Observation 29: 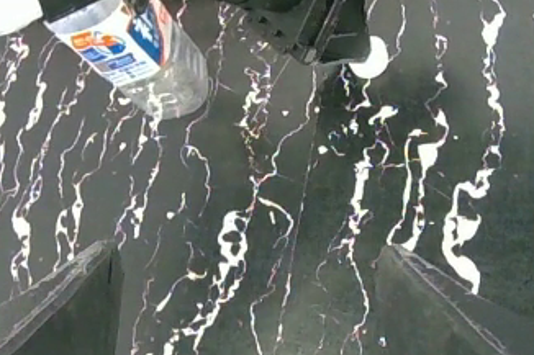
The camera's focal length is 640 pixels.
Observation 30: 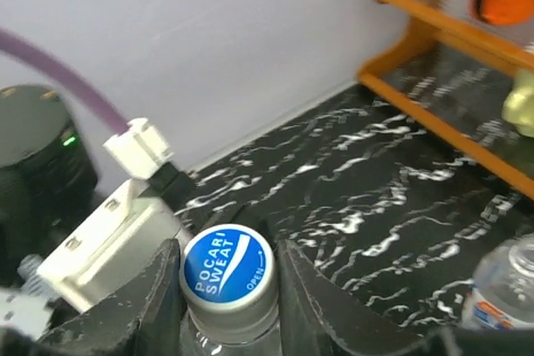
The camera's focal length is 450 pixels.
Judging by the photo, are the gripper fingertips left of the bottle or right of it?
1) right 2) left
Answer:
2
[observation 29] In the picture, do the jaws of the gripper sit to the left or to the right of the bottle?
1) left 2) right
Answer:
2
